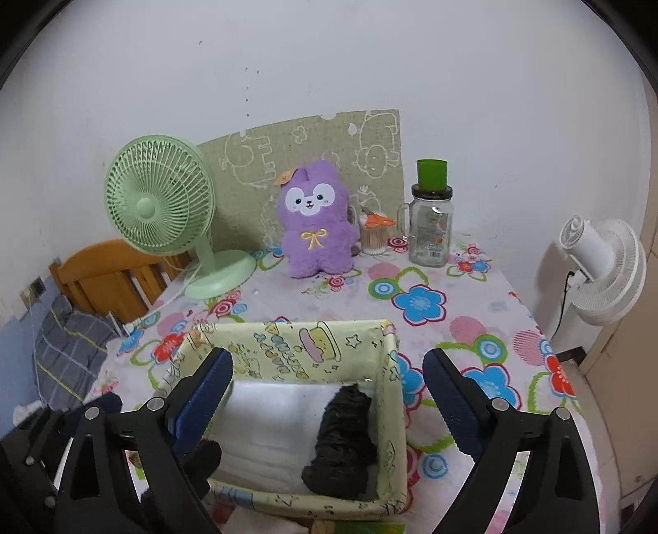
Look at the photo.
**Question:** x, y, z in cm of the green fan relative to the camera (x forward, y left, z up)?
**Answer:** [29.3, 24.8, 14.6]

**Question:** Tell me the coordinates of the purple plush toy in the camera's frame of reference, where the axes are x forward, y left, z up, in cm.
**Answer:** [42.8, 2.6, 13.0]

